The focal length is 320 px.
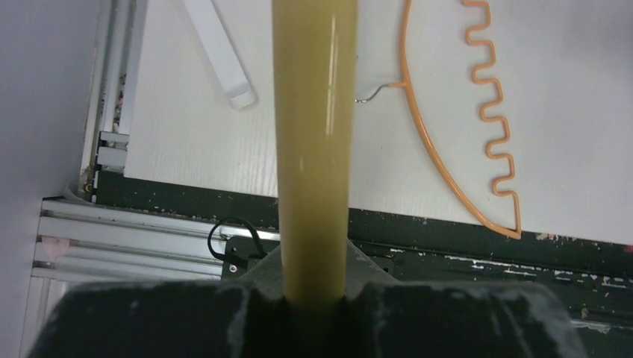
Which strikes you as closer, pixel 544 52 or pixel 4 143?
pixel 4 143

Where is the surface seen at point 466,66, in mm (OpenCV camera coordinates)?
(177, -140, 392)

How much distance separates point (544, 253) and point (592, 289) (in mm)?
73

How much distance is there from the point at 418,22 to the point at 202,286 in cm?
42.7

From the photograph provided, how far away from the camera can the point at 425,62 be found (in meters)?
0.390

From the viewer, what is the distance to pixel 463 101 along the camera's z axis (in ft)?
1.290

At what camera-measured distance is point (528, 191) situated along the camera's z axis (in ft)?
1.315

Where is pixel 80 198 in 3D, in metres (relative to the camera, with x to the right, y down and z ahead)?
(-0.284, 0.022, 0.377)

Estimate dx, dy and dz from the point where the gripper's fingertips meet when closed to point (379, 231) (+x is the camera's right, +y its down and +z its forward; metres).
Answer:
(0.073, 0.044, 0.245)

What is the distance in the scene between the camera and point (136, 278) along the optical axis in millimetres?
375

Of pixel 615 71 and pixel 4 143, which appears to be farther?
pixel 615 71

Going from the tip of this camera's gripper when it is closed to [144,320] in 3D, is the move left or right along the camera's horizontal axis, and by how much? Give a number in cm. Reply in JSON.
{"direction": "left", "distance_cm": 1.6}

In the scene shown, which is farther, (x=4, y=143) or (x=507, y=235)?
(x=507, y=235)

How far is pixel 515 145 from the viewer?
0.398 metres

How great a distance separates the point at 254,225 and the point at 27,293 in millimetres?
271

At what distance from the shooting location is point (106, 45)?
1.316 ft

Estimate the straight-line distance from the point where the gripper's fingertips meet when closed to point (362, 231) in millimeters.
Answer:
254

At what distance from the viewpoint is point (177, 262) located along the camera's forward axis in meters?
0.377

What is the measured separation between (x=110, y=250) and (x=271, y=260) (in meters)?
0.369

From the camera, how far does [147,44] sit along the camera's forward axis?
0.371 metres

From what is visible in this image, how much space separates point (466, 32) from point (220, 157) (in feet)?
1.088

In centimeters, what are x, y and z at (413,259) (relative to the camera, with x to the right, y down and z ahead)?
(11.2, 9.7, 39.3)

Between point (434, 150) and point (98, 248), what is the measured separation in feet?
1.350

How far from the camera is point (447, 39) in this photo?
1.281ft

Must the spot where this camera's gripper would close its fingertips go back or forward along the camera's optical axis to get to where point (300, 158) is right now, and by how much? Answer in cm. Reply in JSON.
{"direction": "back", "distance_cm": 10.1}
